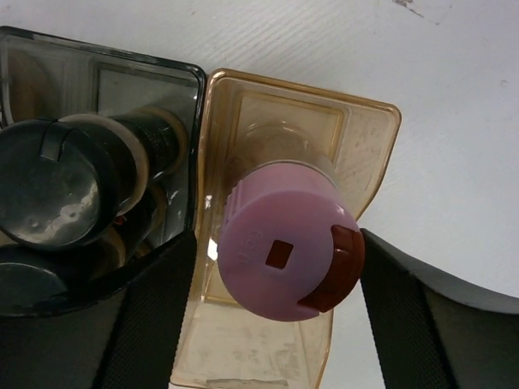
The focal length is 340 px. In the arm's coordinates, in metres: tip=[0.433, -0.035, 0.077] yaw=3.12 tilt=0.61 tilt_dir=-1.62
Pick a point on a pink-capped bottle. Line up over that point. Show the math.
Pink-capped bottle: at (286, 252)
Going straight down, the gripper lands at: (276, 229)
Offset right in the picture ≈ 0.003 m
Offset up in the picture ≈ 0.011 m, ignoring height (the point only appears below the landing spot because of the viewpoint)
Picture right, in the arm's axes = (cos(yaw), sin(yaw)) = (cos(3.12), sin(3.12)) = (-1.000, 0.022)
Picture up, in the arm's axes = (-sin(yaw), cos(yaw)) = (-0.022, -1.000)
Move = offset right · picture right + offset up · picture up = 0.003 · (-1.000, 0.022) + 0.011 · (-0.022, -1.000) = (-0.003, -0.011) m
New position = tip + move = (0.433, -0.035) + (-0.003, -0.011) = (0.430, -0.046) m
Distance to move = √((-0.003)² + (-0.011)²) = 0.011 m
Lined up already (within 0.02 m)? 0.011 < 0.02, so yes
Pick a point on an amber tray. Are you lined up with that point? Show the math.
Amber tray: at (366, 124)
Going straight down, the gripper lands at: (276, 229)
Offset right in the picture ≈ 0.045 m
Offset up in the picture ≈ 0.044 m
Picture right, in the arm's axes = (cos(yaw), sin(yaw)) = (cos(3.12), sin(3.12)) = (-1.000, 0.022)
Picture up, in the arm's axes = (-sin(yaw), cos(yaw)) = (-0.022, -1.000)
Move = offset right · picture right + offset up · picture up = 0.045 · (-1.000, 0.022) + 0.044 · (-0.022, -1.000) = (-0.046, -0.043) m
New position = tip + move = (0.433, -0.035) + (-0.046, -0.043) = (0.387, -0.078) m
Distance to move = √((-0.046)² + (-0.043)²) = 0.063 m
Lined up (within 0.02 m)? 0.063 ≥ 0.02, so no
